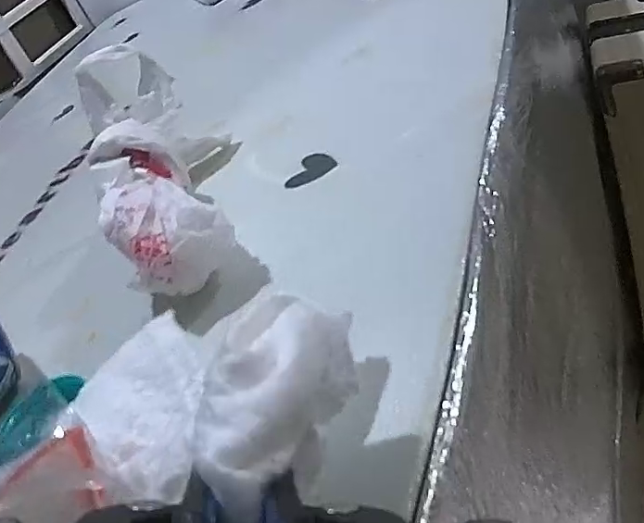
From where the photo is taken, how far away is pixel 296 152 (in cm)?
36.2

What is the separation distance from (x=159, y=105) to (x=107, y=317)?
13.1 centimetres

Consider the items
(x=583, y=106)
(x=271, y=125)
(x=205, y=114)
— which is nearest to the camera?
(x=271, y=125)

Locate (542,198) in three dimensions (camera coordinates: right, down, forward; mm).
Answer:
(116, -34, 350)

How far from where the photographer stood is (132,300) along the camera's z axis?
320 millimetres

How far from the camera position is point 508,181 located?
11.24 inches

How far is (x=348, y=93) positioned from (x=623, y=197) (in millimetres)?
554

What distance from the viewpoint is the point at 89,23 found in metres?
1.096

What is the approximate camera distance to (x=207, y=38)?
0.646 metres

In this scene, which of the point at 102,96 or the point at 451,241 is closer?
the point at 451,241

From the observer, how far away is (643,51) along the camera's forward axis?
0.700 meters

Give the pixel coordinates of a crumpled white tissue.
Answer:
[278,379]

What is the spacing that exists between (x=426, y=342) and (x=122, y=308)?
0.540ft

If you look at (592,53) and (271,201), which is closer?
(271,201)

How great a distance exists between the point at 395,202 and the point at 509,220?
4.8cm

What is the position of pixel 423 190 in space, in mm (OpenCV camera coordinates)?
(42, -29, 281)

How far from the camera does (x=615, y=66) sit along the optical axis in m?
0.707

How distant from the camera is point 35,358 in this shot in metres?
0.320
